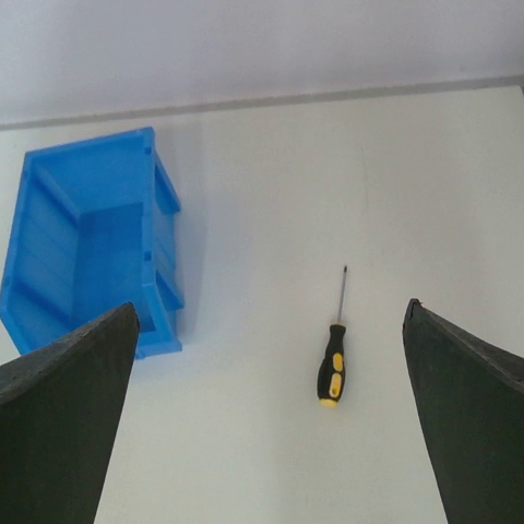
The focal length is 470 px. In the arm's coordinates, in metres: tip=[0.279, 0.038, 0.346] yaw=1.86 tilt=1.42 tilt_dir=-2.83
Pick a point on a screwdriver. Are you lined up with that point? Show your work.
Screwdriver: at (332, 373)
Where the gripper would land if lowered straight down: (322, 461)
Gap right in the picture: about 0.015 m
Gap up in the picture: about 0.076 m
Picture right, in the arm's axes = (cos(yaw), sin(yaw)) = (cos(1.86), sin(1.86)) = (-0.285, 0.958)
Picture up, in the arm's axes = (-sin(yaw), cos(yaw)) = (-0.958, -0.285)
Move = gap right * picture right + gap up * picture up = 0.015 * (-0.285, 0.958) + 0.076 * (-0.958, -0.285) = (-0.077, -0.007) m
New position = tip + move = (0.279, 0.038) + (-0.077, -0.007) = (0.202, 0.031) m
Length of the move = sqrt((-0.077)^2 + (-0.007)^2) = 0.077 m
Lined up (within 0.02 m)? 0.077 >= 0.02, so no
